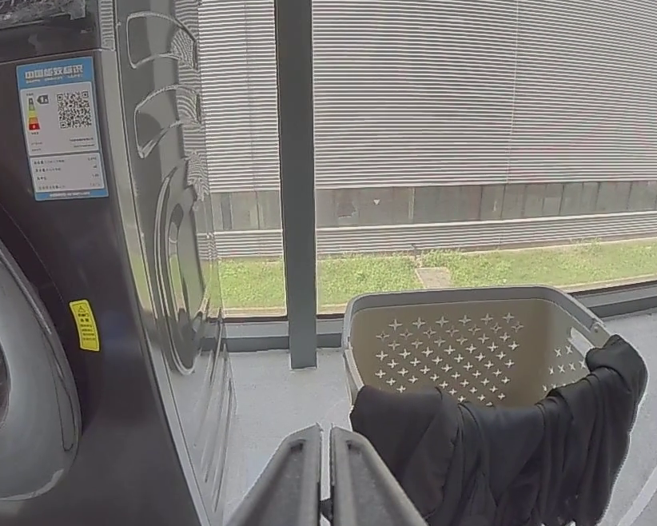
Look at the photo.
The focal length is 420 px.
Q: Please determine how far apart the surface at (504, 264) and the surface at (175, 42) are.
A: 102 cm
Q: How far does the camera sit from the surface at (137, 233)?
A: 34 cm
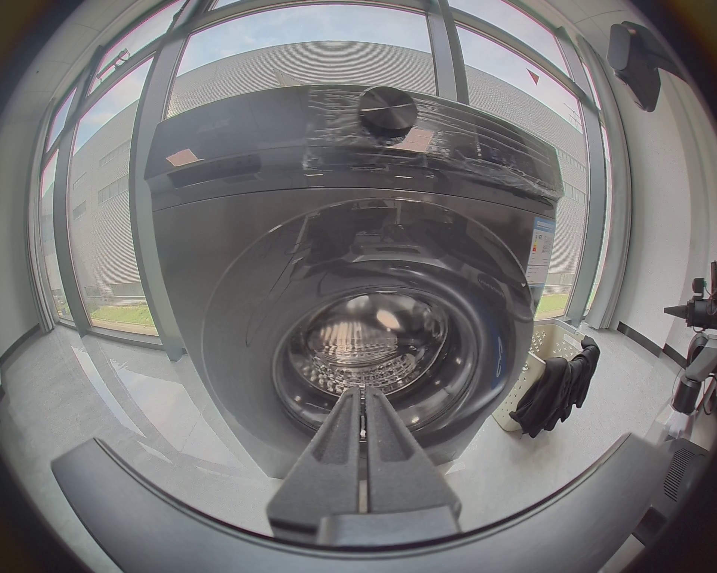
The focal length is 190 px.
Q: Please determine how far apart the surface at (228, 206) and the surface at (244, 252) are.
A: 6 cm
Q: How far does the camera sit from the surface at (439, 164)?
A: 17 cm
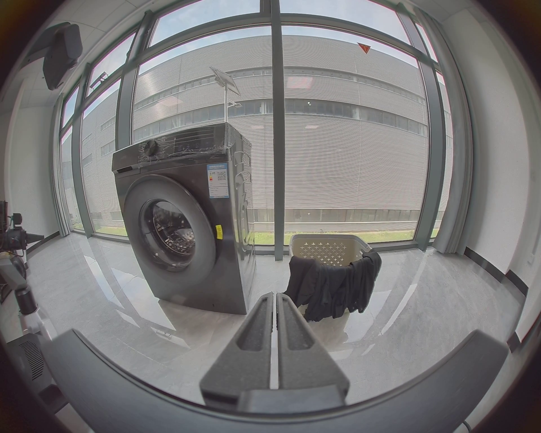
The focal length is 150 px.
Q: Please determine how far apart the surface at (378, 289) and the surface at (336, 150) are.
A: 99 cm
Q: How far does the camera sit from the surface at (343, 227)?
A: 117 cm
